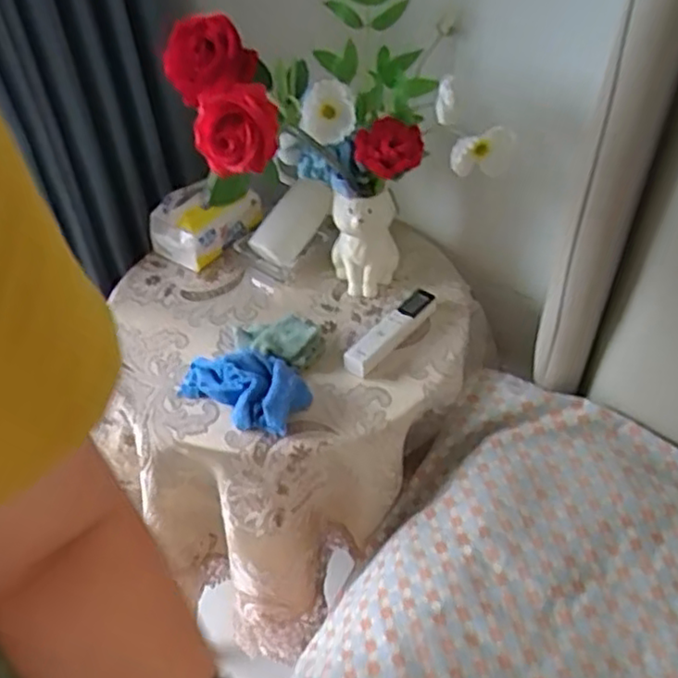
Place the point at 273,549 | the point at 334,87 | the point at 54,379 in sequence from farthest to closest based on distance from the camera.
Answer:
the point at 273,549, the point at 334,87, the point at 54,379

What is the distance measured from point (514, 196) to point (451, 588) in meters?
0.429

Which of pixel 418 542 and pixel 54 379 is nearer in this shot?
pixel 54 379

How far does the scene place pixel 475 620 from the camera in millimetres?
645

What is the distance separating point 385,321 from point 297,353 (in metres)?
0.115

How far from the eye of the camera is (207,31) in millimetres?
486

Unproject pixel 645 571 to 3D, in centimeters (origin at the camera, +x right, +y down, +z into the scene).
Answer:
(30.4, 23.1, 67.7)

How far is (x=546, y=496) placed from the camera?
0.726 metres

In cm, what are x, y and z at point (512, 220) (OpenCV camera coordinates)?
(20.9, -14.2, 82.0)

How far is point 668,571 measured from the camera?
0.676m

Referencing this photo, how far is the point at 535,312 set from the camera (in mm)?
988

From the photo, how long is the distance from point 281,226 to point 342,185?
0.127 m

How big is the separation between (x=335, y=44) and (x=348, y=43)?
34mm

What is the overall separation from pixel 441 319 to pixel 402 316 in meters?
0.058

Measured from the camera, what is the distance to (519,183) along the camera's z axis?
758 mm

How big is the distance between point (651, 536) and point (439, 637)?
0.798 ft

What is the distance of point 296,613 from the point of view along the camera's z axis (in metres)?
0.837

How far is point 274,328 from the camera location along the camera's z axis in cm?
81.5

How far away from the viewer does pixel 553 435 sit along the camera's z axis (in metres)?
0.766

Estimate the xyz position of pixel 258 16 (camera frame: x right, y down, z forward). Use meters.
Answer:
(-0.107, -0.429, 0.906)

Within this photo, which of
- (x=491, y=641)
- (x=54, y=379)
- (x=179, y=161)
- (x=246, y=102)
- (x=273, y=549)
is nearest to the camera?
(x=54, y=379)

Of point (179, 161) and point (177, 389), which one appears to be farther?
point (179, 161)
